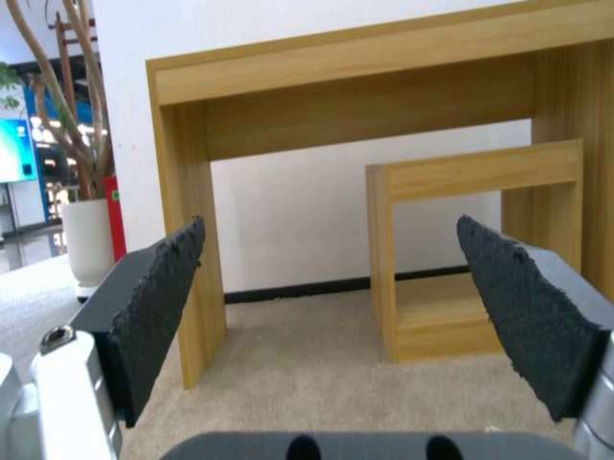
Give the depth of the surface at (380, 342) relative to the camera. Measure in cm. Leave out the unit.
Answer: 104.3
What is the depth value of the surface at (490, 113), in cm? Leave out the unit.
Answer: 113.0
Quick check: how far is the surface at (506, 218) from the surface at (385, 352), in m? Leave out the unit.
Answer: 0.655
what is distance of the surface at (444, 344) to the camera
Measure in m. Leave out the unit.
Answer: 0.913
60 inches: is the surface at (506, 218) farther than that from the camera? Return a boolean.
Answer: False
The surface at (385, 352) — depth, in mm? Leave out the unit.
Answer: 985
